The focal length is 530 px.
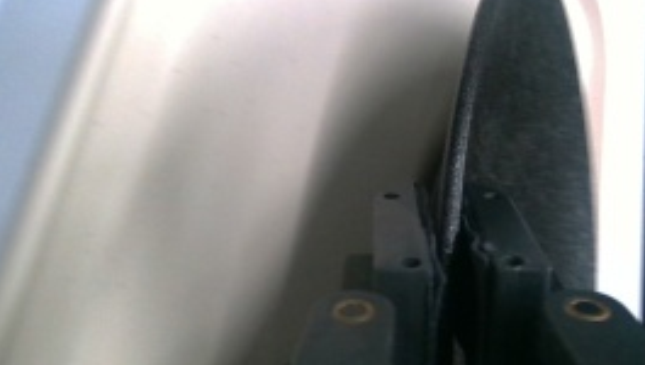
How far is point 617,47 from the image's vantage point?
36.6cm

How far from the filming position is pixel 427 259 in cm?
8.3

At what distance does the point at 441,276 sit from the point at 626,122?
369mm

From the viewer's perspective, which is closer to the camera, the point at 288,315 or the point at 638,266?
the point at 288,315

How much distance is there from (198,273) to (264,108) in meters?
0.04

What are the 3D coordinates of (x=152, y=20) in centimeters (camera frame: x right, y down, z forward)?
(-2.9, -2.8, 9.8)

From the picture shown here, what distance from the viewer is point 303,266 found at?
0.404 feet

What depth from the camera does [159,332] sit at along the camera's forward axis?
9.7cm

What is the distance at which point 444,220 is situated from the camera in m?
0.10

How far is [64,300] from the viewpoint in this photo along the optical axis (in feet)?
0.28

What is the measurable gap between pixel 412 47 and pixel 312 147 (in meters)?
0.06

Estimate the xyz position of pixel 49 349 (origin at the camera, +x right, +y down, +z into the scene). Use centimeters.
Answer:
(-4.0, 2.5, 8.4)

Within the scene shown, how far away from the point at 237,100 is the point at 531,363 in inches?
2.94

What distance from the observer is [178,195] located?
0.10 m

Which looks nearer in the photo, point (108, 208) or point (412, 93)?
point (108, 208)

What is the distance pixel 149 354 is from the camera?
9.5cm

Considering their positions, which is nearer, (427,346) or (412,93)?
(427,346)

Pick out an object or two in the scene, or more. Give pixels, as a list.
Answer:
- plate (524, 108)
